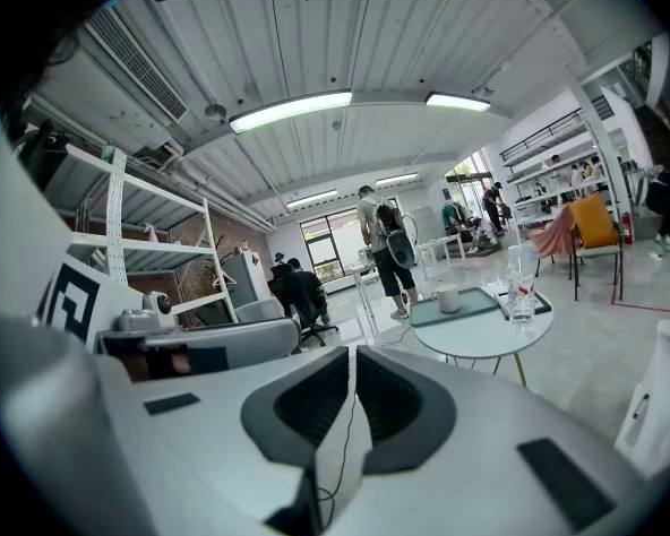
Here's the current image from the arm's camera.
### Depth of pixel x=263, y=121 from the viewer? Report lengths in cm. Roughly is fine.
The camera is 129 cm from pixel x=263, y=121.

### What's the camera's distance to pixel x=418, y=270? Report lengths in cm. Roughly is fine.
The camera is 427 cm from pixel x=418, y=270.

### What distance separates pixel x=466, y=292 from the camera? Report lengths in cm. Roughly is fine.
I'd estimate 66 cm.

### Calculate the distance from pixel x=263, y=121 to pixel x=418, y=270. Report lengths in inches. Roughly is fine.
Straight line: 175 in.

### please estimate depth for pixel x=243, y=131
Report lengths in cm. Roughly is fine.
Its depth is about 133 cm.

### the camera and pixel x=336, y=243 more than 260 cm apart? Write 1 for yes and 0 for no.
1

